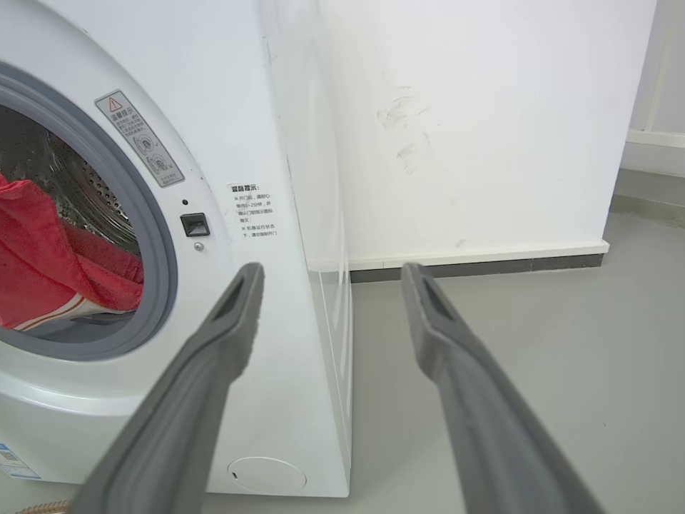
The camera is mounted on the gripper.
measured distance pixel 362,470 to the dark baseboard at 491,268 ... 65.8 cm
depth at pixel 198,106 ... 24.6 cm
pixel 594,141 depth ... 83.3 cm
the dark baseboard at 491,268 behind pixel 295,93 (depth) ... 69.0 cm
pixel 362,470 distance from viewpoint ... 58.8 cm
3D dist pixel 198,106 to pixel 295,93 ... 10.4 cm
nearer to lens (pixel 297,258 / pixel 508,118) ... Pixel 297,258
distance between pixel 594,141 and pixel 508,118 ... 21.6 cm
